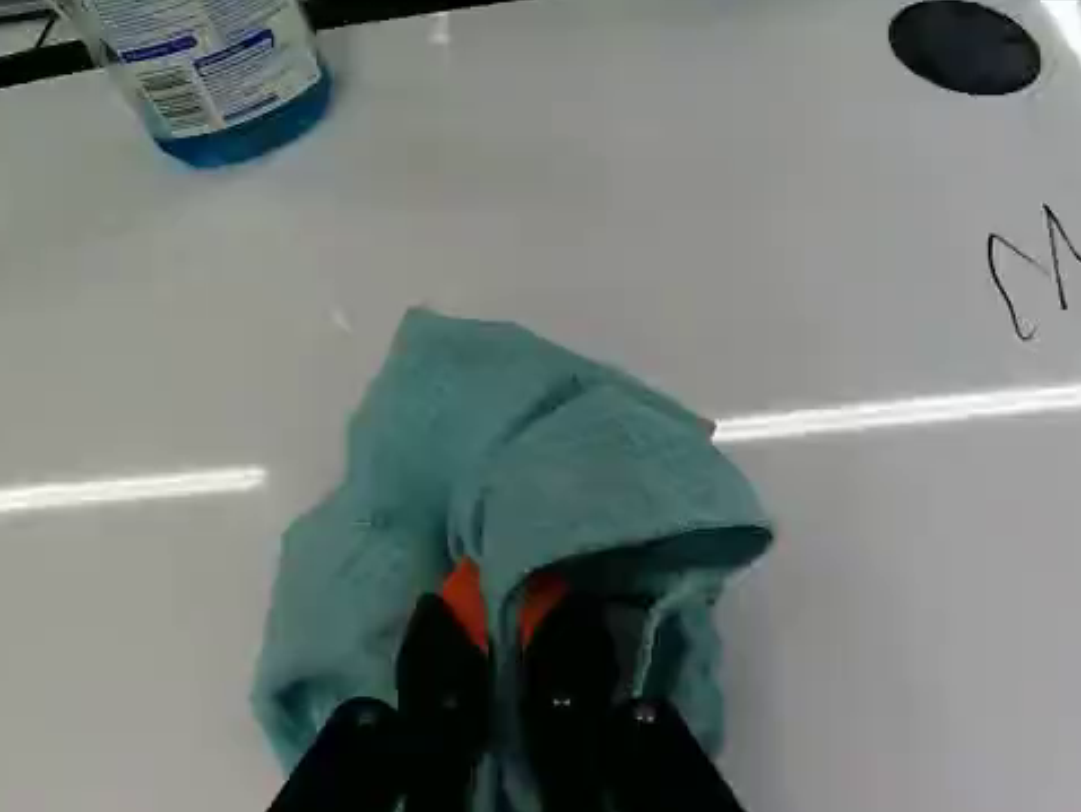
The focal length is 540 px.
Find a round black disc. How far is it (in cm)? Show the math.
Location: (966, 48)
Edges: (888, 28), (1042, 66)
Apparent size = sqrt((1042 - 888)^2 + (66 - 28)^2) = 159 px
Physical size ≈ 9.3 cm
Distance = focal length * physical size / apparent size = 540 * 9.3 / 159 = 31.6 cm
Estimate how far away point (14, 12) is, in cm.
37.3
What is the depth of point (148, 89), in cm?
27.5
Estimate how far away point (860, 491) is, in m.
0.232
